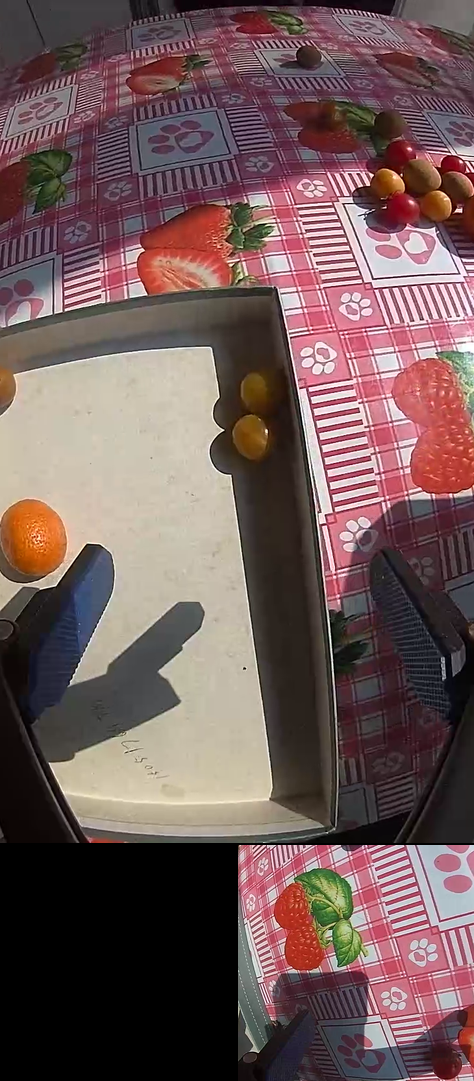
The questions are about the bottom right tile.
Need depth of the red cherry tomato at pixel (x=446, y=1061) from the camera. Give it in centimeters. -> The depth of the red cherry tomato at pixel (x=446, y=1061) is 13 centimeters.
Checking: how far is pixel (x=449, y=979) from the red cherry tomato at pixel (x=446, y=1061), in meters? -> The real-world distance between pixel (x=449, y=979) and the red cherry tomato at pixel (x=446, y=1061) is approximately 0.06 meters.
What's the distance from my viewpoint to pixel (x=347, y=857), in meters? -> Along the camera's viewing axis, pixel (x=347, y=857) is 0.14 meters out.
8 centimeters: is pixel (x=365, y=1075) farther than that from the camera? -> yes
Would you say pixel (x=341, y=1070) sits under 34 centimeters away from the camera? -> yes
